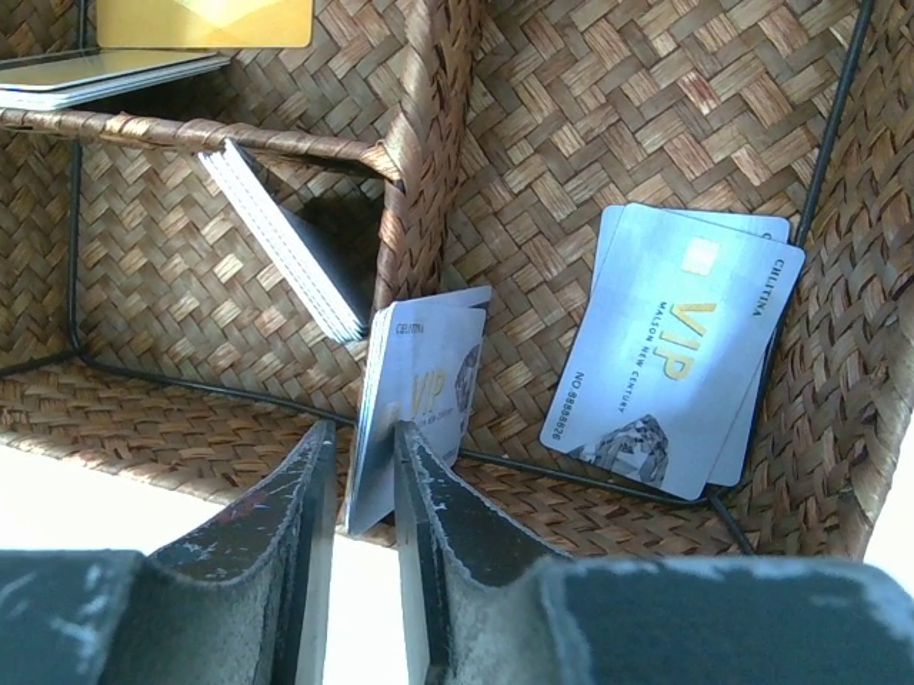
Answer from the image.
What's the minimum gripper opening that fits around the white credit card located at (694,284), in inches?
Around 2.0 inches across.
What depth would a depth sensor at the camera report for the white credit card located at (694,284), in inches?
The white credit card located at (694,284) sits about 7.4 inches away.
The white credit card located at (694,284) length, in inches?
I'd say 3.3 inches.
